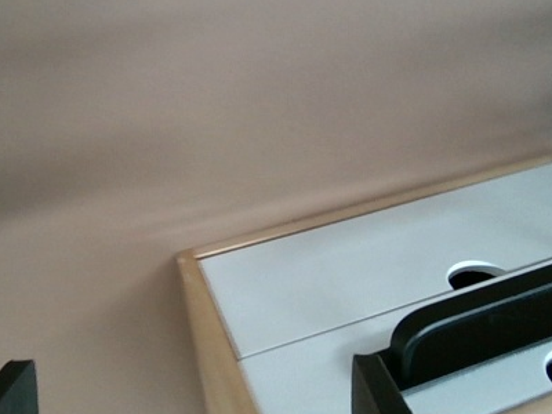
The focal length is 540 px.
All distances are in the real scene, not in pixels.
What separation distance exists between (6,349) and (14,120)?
0.585 ft

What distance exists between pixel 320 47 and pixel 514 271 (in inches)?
7.69

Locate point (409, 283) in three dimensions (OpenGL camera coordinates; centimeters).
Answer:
(8.5, -4.9, -35.9)

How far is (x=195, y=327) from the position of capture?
0.41m

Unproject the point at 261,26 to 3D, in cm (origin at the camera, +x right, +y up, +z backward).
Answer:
(-1.0, 11.7, -34.0)

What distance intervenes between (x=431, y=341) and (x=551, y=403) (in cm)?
6.1

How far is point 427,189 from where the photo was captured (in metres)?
0.46

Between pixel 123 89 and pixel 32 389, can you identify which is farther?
pixel 123 89

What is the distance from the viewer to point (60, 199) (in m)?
0.34

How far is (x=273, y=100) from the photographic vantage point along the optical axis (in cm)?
36.8

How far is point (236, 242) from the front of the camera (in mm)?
407

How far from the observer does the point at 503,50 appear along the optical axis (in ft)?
1.39

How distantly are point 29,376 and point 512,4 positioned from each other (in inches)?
16.15

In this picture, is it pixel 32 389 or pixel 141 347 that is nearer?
pixel 32 389

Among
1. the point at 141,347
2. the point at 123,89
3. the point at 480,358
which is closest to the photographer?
the point at 480,358

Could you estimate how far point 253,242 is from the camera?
1.341 feet

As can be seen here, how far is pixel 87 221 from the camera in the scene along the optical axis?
1.179 feet

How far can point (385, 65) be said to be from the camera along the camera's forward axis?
389 millimetres

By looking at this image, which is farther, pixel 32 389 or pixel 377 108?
pixel 377 108

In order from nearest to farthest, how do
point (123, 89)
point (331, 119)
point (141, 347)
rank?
1. point (123, 89)
2. point (331, 119)
3. point (141, 347)

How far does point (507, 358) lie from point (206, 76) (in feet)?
0.79

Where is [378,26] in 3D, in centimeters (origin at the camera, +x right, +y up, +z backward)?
(7.1, 12.6, -37.2)

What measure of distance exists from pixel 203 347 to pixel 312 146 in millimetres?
163
